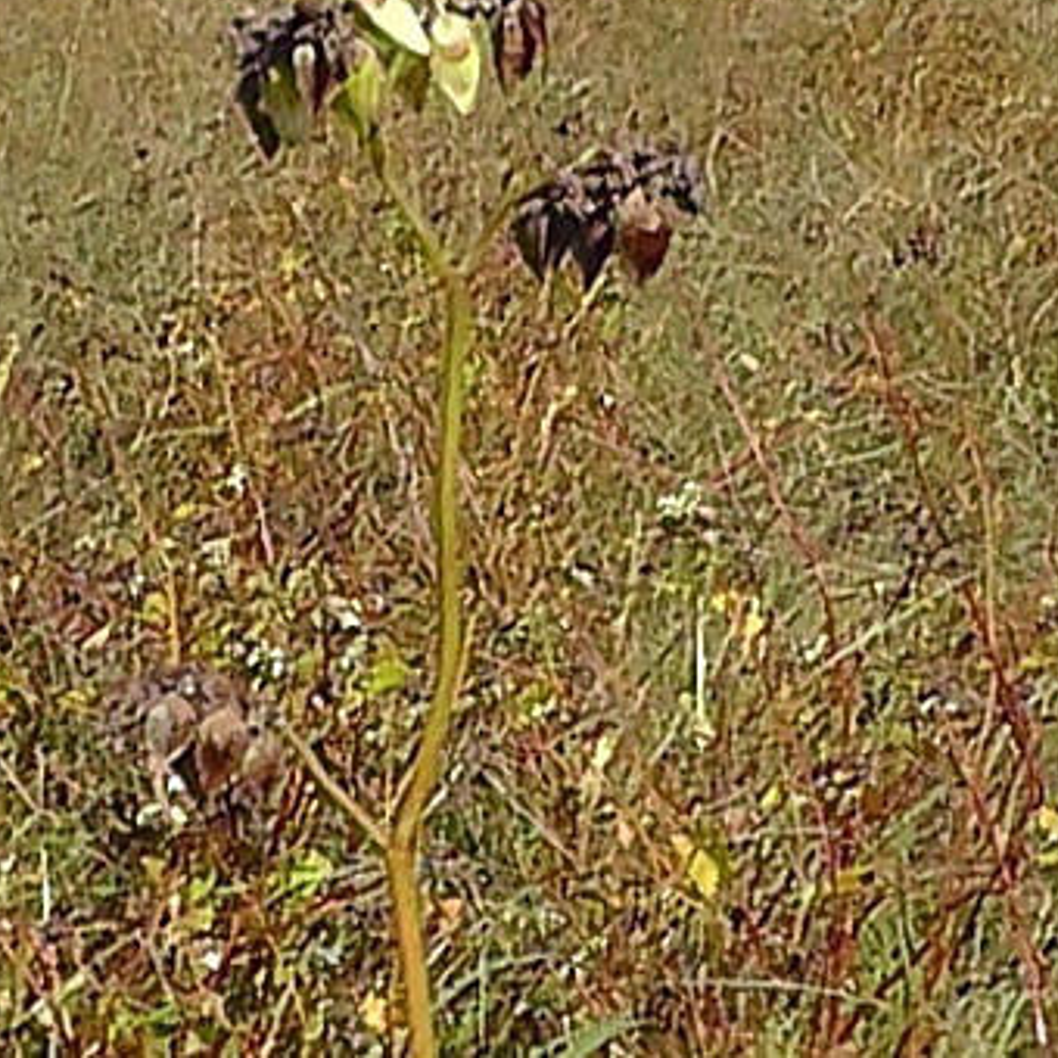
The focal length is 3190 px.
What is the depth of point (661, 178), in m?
0.722
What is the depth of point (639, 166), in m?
0.724
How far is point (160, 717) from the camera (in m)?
0.707
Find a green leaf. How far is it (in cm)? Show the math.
Pixel: (455, 60)
Edge pixels: (446, 10), (465, 113)
Size in pixels = √((465 - 446)² + (113 - 10)²) = 105 px
True size ≈ 2.3 cm
Depth = focal length × true size / size in pixels = 3190 × 2.3 / 105 = 69.9 cm
